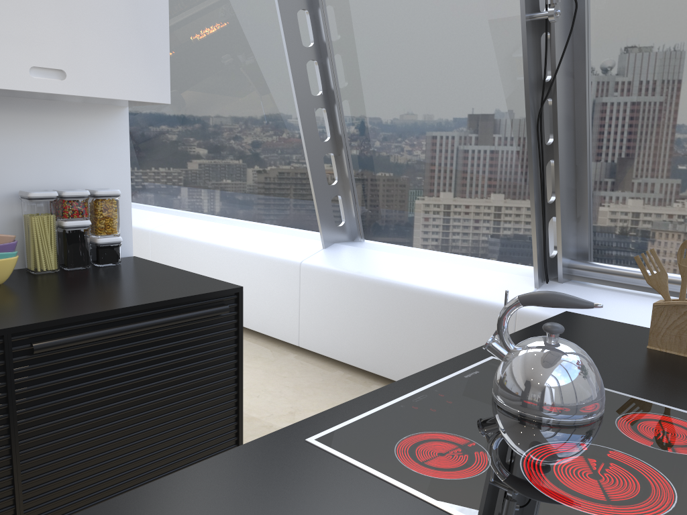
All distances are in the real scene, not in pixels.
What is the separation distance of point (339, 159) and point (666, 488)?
330 centimetres

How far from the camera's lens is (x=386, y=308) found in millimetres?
3436

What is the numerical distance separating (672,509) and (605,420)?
29cm

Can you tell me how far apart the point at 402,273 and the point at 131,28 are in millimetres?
1932

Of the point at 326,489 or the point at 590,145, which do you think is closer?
the point at 326,489

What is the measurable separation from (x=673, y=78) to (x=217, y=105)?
10.9ft

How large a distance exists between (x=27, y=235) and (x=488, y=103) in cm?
227

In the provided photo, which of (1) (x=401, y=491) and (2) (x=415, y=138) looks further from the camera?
(2) (x=415, y=138)

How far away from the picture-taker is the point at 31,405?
1695 millimetres

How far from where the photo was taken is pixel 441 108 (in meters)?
3.35

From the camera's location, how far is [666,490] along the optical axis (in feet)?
2.97

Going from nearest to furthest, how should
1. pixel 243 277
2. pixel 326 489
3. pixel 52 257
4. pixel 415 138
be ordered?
pixel 326 489 < pixel 52 257 < pixel 415 138 < pixel 243 277

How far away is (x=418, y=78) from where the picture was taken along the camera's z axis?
3.37 meters

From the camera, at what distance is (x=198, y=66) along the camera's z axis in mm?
4721

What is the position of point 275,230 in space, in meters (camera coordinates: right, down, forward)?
(-0.53, -0.21, 4.67)

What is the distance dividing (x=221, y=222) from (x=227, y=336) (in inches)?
119

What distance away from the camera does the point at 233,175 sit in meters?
4.96

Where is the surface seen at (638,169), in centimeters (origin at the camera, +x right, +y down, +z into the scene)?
(137, -41, 276)

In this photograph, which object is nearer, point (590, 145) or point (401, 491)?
point (401, 491)

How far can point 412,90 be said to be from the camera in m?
3.43

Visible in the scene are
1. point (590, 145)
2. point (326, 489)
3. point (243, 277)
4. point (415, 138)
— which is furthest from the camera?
point (243, 277)

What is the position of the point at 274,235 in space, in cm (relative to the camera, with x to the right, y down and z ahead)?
(-52, -17, 448)

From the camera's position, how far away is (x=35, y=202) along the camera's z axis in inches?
87.7
